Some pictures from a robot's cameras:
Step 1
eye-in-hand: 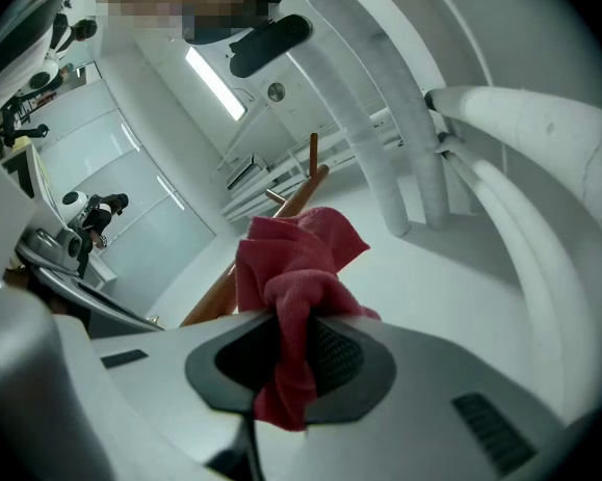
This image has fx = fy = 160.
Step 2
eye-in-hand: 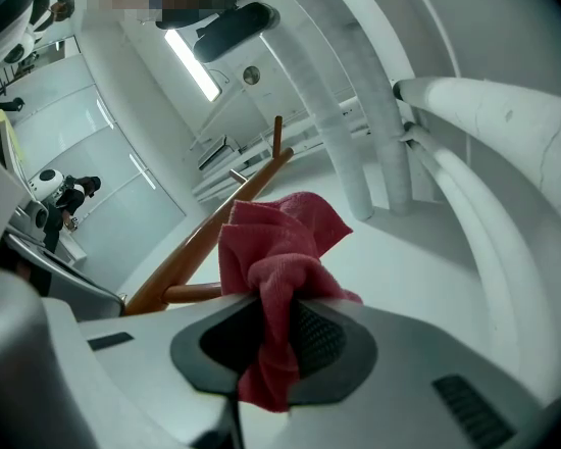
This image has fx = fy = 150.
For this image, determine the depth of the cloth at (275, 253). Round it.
4 inches
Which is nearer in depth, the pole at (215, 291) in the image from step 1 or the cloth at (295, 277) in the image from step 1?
The cloth
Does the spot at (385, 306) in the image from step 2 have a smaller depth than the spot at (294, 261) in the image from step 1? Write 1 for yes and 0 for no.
0
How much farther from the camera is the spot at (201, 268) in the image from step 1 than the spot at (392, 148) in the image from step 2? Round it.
63 inches
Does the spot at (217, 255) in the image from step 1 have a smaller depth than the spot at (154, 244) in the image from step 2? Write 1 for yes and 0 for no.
0
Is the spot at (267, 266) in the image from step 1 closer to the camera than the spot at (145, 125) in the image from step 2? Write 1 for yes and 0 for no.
1
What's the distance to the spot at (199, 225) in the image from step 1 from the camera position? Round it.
87 inches
